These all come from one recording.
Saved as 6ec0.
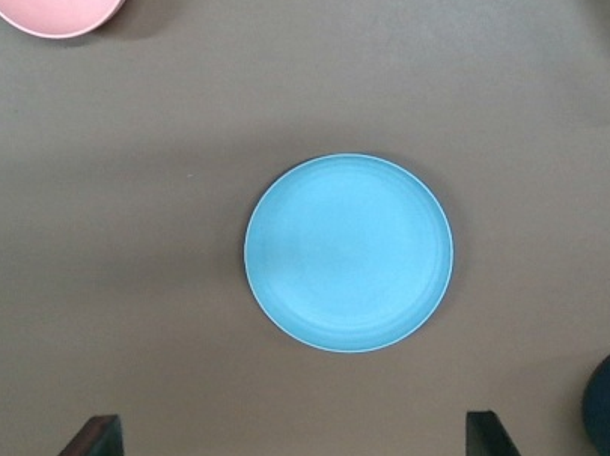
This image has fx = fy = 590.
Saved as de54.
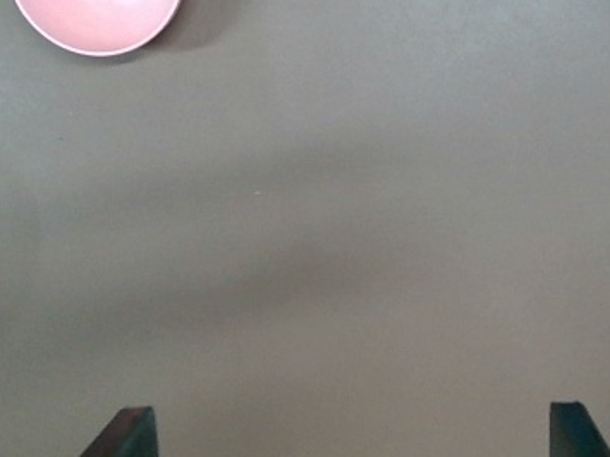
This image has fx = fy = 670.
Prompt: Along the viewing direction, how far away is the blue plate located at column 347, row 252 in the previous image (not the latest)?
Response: Around 0.579 m.

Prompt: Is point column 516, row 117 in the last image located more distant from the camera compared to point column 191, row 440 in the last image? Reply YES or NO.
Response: NO

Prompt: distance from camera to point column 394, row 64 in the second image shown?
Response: Depth: 0.555 m.

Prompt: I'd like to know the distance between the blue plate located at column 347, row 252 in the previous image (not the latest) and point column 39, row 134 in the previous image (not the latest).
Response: Straight line: 0.320 m.

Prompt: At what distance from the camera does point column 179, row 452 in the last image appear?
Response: That's 0.669 m.

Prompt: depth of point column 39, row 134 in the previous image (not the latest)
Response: Approximately 0.574 m.

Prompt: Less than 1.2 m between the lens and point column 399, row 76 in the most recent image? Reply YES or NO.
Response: YES

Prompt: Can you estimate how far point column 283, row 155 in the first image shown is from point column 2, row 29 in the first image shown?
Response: Best guess: 0.288 m.

